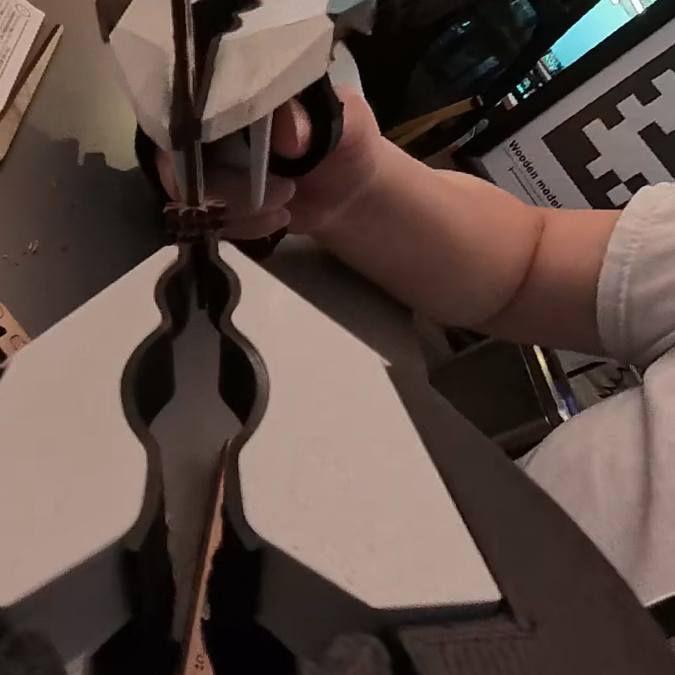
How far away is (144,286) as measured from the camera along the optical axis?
10.8 cm

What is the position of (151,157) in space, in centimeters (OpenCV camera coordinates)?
(-7.3, -6.9, 23.2)

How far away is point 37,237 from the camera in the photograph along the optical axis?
19.1cm

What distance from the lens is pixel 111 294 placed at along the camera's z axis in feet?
0.347

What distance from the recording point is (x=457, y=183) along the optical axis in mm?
402

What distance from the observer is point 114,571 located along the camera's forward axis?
0.068 m

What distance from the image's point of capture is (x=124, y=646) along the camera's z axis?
15.6cm

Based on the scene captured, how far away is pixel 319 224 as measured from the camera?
0.319 meters

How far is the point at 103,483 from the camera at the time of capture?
2.91 inches

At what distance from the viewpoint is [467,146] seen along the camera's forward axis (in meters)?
0.842
